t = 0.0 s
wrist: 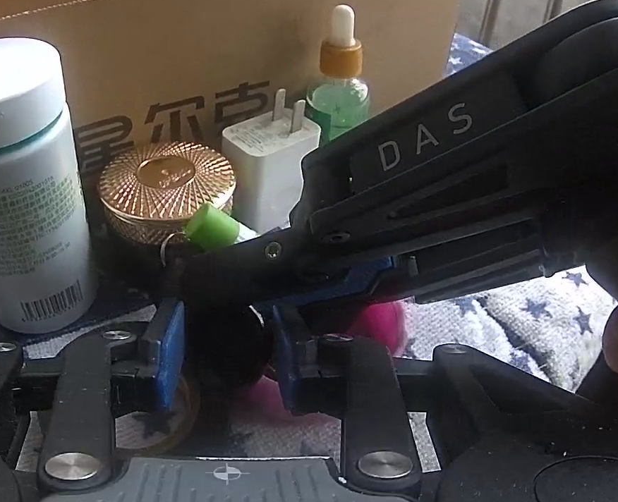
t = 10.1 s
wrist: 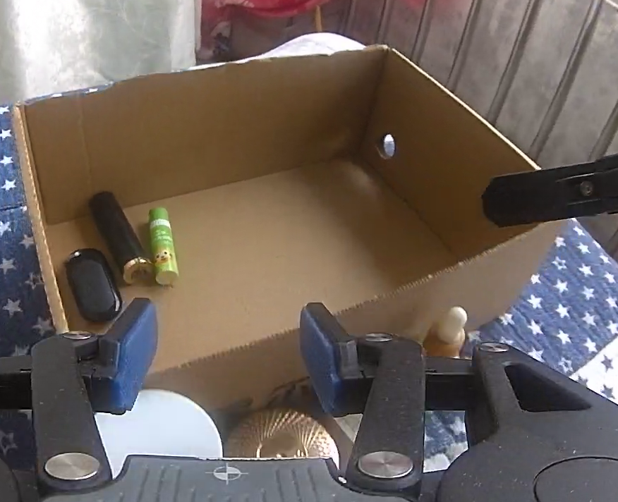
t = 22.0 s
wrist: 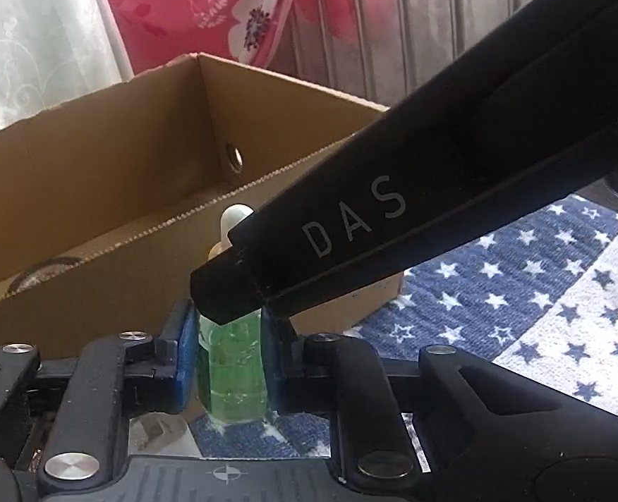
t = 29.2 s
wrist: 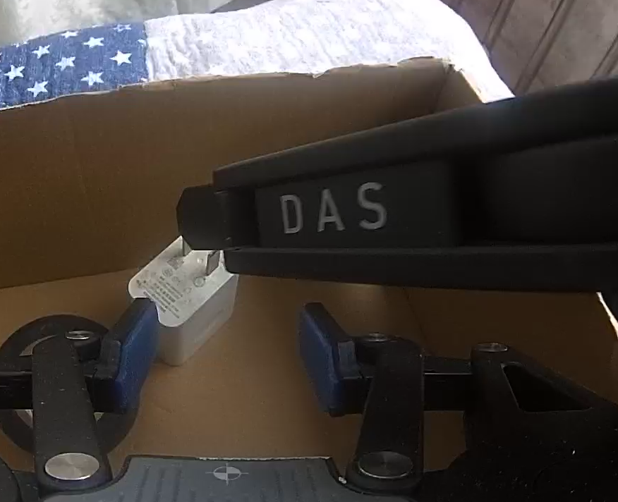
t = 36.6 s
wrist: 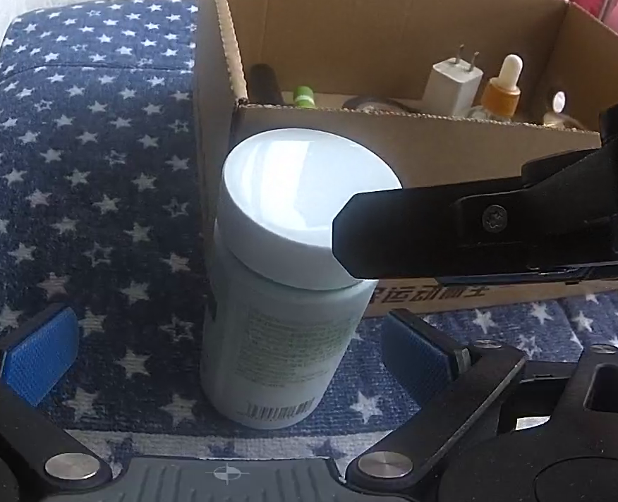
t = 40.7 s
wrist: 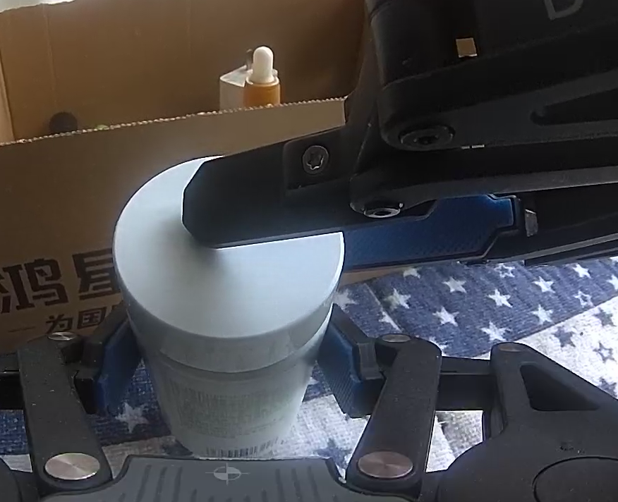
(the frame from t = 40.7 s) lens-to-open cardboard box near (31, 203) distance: 17.8 centimetres
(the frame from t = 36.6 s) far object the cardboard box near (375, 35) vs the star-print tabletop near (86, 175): the cardboard box
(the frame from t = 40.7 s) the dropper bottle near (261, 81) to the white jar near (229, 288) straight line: 20.2 centimetres
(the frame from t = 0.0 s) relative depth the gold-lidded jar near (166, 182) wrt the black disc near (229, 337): 5.0 centimetres
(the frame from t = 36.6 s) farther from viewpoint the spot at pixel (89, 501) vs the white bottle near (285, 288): the white bottle near (285, 288)
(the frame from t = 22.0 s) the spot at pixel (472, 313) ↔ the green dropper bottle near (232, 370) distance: 16.8 centimetres
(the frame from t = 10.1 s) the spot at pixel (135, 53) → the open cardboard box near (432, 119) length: 90.9 centimetres
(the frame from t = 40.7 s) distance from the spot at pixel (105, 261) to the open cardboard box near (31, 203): 4.2 centimetres
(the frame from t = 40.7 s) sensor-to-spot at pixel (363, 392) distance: 10.4 centimetres
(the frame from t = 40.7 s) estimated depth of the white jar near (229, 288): 10.6 centimetres
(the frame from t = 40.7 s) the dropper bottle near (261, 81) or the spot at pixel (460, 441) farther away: the dropper bottle near (261, 81)
